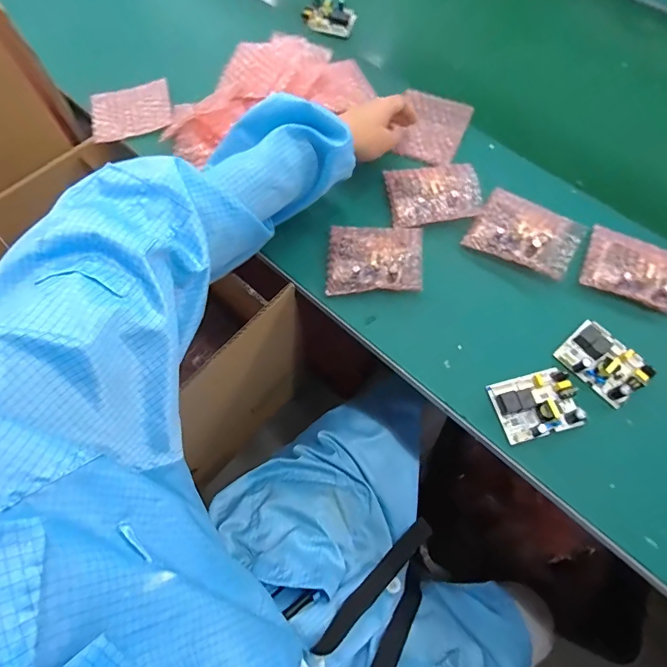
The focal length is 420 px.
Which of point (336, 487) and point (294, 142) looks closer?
point (294, 142)

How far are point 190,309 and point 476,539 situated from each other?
85.4cm

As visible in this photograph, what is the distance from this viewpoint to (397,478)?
57.8 cm

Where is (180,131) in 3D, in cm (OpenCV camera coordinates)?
(-20.8, -27.4, 57.1)

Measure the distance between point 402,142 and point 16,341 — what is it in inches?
20.34

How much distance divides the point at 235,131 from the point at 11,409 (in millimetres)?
356

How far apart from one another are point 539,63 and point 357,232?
1.711 feet

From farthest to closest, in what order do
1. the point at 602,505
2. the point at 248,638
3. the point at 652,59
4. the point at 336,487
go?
the point at 652,59 → the point at 336,487 → the point at 602,505 → the point at 248,638

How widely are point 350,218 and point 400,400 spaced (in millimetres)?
275

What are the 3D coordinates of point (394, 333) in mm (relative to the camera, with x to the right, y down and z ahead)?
(70, 0, 480)

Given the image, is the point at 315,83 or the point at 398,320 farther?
the point at 315,83

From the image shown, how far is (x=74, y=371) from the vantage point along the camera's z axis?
0.28 meters

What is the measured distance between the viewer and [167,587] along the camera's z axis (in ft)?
0.81

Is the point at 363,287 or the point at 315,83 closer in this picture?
the point at 363,287

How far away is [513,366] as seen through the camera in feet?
1.51

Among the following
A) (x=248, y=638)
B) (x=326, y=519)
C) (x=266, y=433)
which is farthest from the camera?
(x=266, y=433)

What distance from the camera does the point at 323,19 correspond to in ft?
2.40

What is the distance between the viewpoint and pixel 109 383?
0.981 feet

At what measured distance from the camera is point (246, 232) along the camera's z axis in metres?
0.42

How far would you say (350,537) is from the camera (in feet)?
1.73

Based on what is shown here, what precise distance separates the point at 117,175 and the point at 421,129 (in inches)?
16.67

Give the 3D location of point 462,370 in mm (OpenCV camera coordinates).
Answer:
(141, 40, 460)

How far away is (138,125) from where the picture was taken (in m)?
0.62
